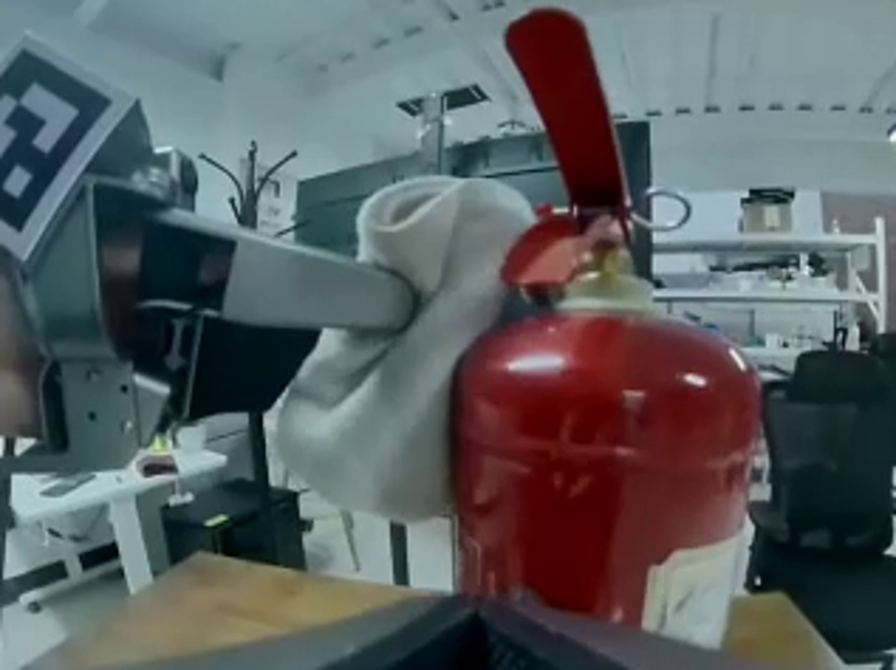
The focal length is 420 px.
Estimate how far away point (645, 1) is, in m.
1.595
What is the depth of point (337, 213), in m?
1.314
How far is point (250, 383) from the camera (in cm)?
18.6
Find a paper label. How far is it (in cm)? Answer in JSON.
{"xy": [691, 589], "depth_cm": 12.4}
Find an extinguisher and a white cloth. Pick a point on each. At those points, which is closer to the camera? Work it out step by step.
Extinguisher: pixel (603, 414), depth ≈ 12.3 cm
White cloth: pixel (363, 414), depth ≈ 17.4 cm
Depths: 12.3 < 17.4
Closer: extinguisher
